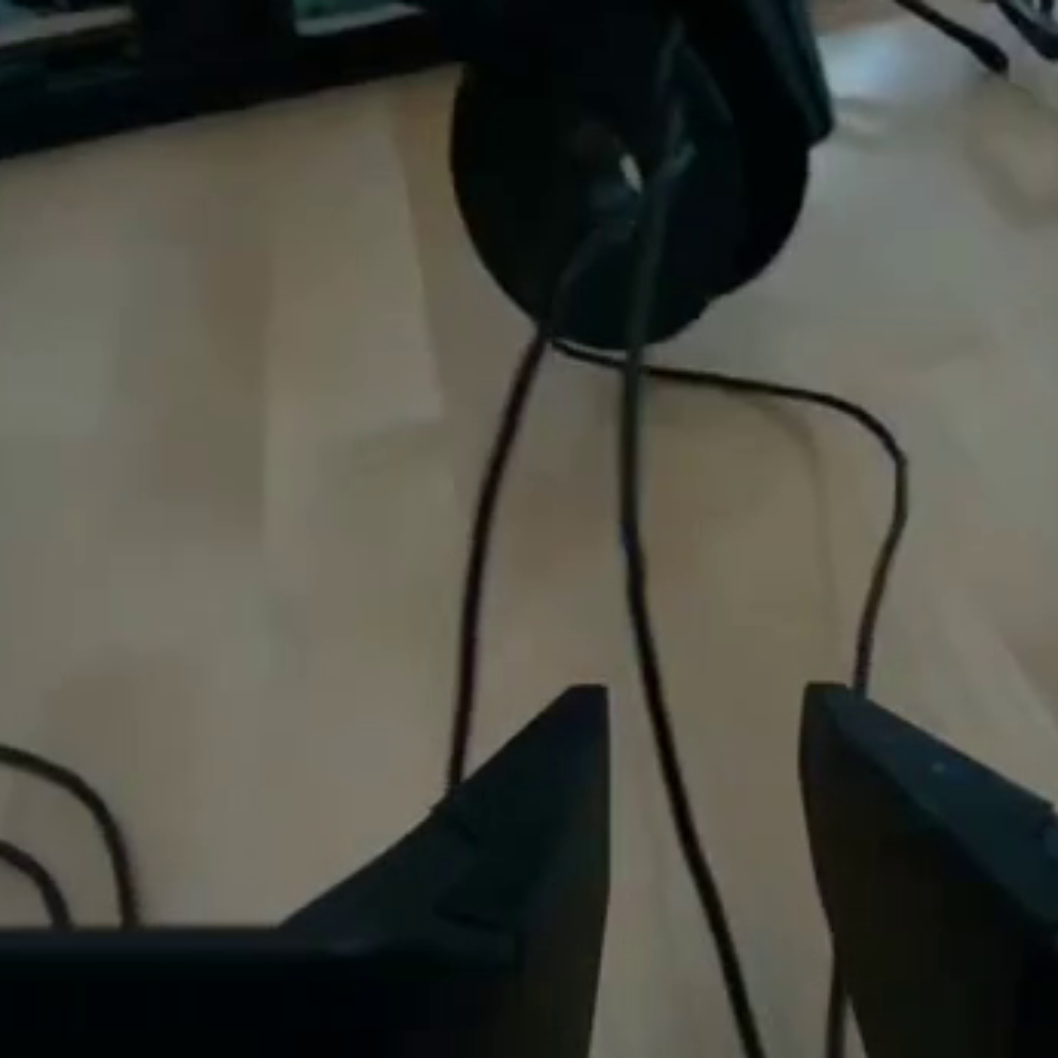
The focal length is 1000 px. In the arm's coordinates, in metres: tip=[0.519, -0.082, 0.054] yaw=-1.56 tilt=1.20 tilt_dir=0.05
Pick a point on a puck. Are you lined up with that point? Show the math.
Puck: pixel (633, 173)
Going straight down, the gripper lands at: (718, 935)
Offset right in the picture ≈ -0.004 m
Offset up in the picture ≈ 0.114 m
Picture right, in the arm's axes = (cos(yaw), sin(yaw)) = (cos(-1.56), sin(-1.56)) = (0.011, -1.000)
Picture up, in the arm's axes = (-sin(yaw), cos(yaw)) = (1.000, 0.011)
Move = offset right × picture right + offset up × picture up = -0.004 × (0.011, -1.000) + 0.114 × (1.000, 0.011) = (0.114, 0.005) m
Target = tip + move = (0.519, -0.082) + (0.114, 0.005) = (0.633, -0.077) m
Distance to move = √(0.114² + 0.005²) = 0.114 m
Lined up (within 0.02 m)? 0.114 ≥ 0.02, so no
